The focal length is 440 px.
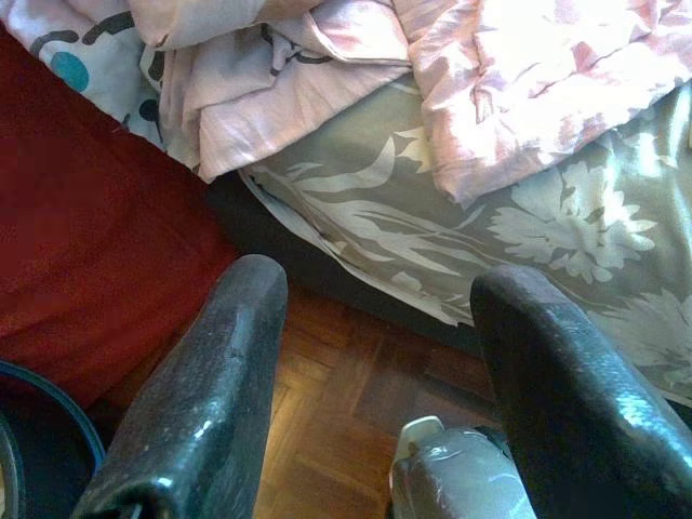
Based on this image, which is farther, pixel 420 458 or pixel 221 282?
pixel 420 458

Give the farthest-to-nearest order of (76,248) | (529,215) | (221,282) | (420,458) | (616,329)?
(76,248), (616,329), (529,215), (420,458), (221,282)

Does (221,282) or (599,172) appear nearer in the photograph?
(221,282)

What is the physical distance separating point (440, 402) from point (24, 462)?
505 mm

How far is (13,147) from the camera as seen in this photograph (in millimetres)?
385

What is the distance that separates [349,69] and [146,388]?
293 mm

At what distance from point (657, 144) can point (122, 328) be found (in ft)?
2.006

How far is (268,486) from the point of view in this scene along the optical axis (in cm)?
61.9

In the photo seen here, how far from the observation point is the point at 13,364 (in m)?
0.453

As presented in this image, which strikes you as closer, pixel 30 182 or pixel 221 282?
pixel 221 282

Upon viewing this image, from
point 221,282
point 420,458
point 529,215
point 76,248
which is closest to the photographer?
point 221,282

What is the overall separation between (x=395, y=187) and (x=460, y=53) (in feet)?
0.352

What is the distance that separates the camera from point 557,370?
2.59 inches

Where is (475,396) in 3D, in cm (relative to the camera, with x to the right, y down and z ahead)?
(19.0, 21.0, 65.7)

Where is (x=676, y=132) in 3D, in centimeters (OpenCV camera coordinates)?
(22.1, -8.4, 29.4)

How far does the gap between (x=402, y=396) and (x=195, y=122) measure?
49.8 cm

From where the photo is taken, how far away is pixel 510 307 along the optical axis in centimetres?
8.3

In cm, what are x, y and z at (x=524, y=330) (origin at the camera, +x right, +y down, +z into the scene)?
(3.1, 1.3, 7.6)

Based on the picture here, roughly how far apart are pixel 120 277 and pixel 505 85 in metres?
0.485

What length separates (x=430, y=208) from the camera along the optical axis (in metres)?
0.354

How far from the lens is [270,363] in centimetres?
8.1

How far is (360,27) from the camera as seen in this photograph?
304 millimetres

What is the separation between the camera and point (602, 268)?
0.326 m
